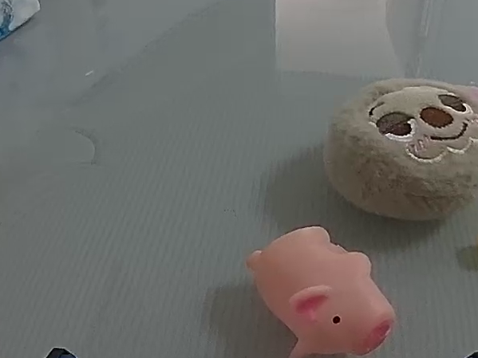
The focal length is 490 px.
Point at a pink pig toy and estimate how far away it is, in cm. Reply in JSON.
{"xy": [316, 285], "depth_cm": 14.0}
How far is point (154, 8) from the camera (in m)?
0.361
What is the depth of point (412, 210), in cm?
18.1
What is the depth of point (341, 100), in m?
0.265
